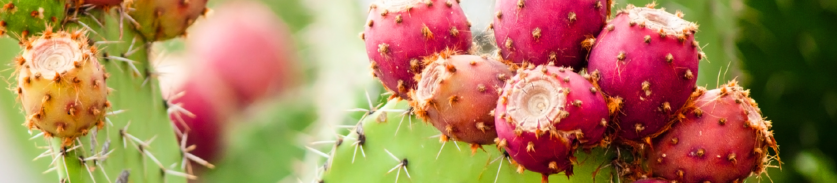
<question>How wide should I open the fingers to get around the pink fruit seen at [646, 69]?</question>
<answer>4.8cm</answer>
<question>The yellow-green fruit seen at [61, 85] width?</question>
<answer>4.9cm</answer>
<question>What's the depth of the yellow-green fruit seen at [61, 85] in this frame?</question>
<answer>48.1cm</answer>
